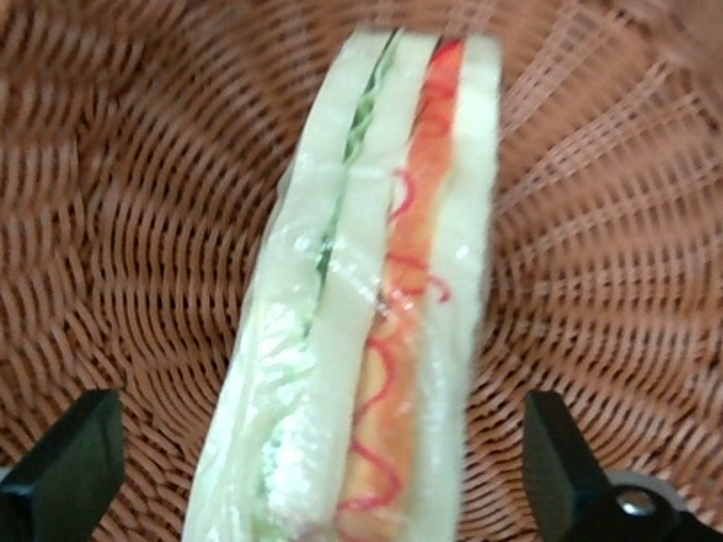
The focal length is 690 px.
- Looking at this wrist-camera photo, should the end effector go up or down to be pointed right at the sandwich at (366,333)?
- up
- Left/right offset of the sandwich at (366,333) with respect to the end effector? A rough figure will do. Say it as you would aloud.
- right by one centimetre
